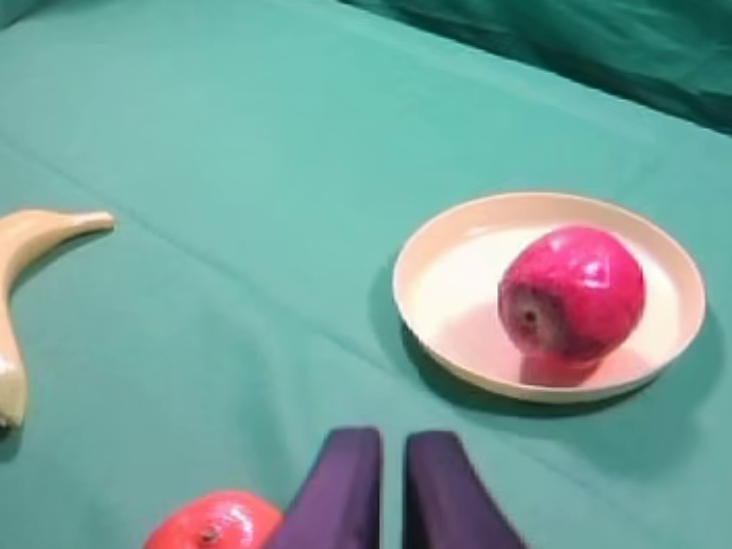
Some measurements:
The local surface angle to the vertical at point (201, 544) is 85°.
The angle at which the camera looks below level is 39°.
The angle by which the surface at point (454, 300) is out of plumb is 87°.
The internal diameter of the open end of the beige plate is 179 mm.
